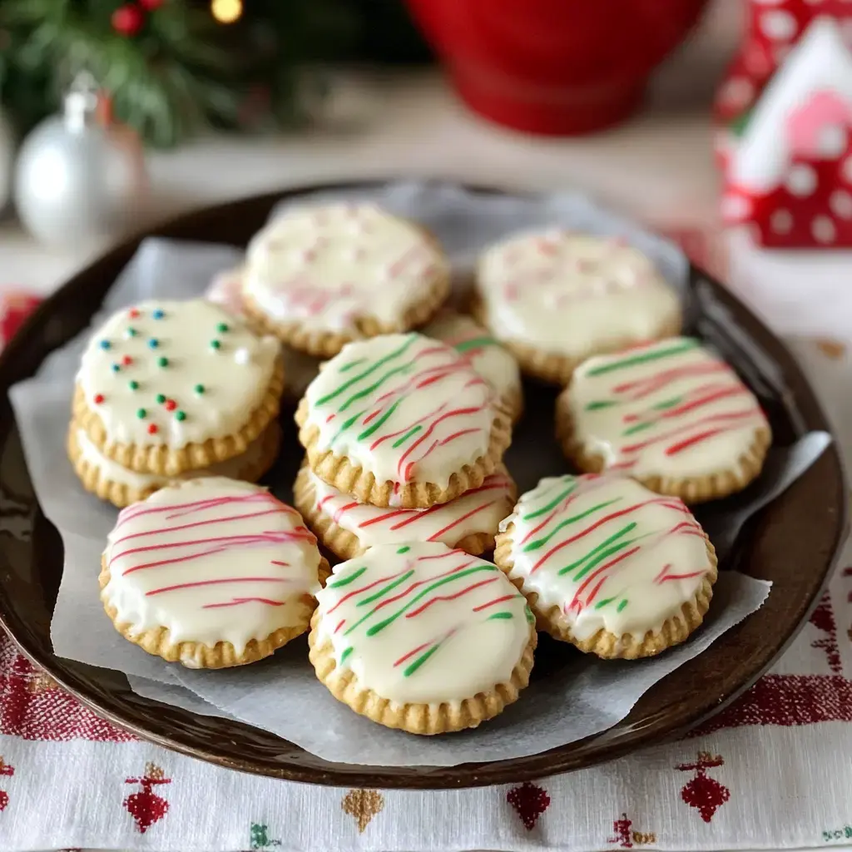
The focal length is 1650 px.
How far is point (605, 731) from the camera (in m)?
0.45
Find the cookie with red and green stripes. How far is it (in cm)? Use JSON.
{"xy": [422, 637], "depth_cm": 45.8}
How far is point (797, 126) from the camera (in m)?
0.64
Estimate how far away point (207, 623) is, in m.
0.47
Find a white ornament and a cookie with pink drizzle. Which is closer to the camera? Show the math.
White ornament: pixel (77, 175), depth ≈ 61.6 cm
Cookie with pink drizzle: pixel (210, 572), depth ≈ 47.7 cm
Compare the depths: 47.7 < 61.6
Closer to the camera: cookie with pink drizzle
